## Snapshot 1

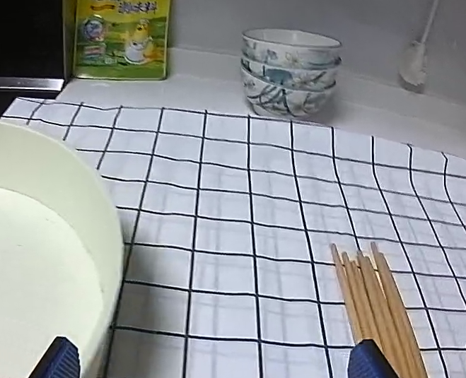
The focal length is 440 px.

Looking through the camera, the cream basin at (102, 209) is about 239 millimetres away.
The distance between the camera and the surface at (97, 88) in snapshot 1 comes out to 529 millimetres.
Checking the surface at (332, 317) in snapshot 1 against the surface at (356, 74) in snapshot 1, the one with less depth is the surface at (332, 317) in snapshot 1.
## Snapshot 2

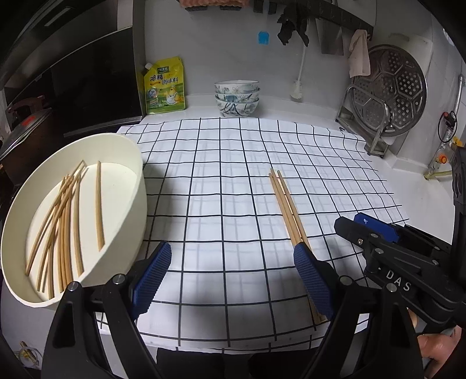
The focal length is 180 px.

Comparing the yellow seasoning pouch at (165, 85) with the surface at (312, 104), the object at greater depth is the surface at (312, 104).
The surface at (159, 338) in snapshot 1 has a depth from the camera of 257 millimetres.
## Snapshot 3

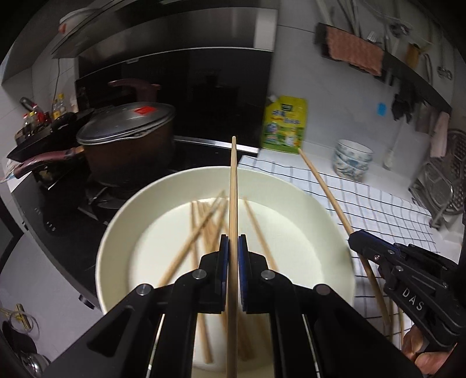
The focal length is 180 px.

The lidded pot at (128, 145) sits 215 millimetres from the camera.
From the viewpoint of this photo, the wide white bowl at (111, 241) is 164 millimetres away.
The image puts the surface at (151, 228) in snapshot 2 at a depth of 216 millimetres.
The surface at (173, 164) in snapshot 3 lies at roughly 323 millimetres from the camera.
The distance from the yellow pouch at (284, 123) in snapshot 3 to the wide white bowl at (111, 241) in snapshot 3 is 512 millimetres.
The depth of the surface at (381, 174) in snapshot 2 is 340 millimetres.
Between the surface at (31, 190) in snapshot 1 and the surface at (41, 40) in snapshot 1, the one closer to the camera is the surface at (31, 190) in snapshot 1.
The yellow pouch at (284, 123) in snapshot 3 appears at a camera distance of 490 millimetres.
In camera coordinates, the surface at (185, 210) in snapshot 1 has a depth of 361 millimetres.
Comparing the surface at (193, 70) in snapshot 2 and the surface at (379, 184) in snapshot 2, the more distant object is the surface at (193, 70) in snapshot 2.
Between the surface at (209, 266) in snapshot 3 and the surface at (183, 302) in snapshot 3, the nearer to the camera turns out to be the surface at (183, 302) in snapshot 3.
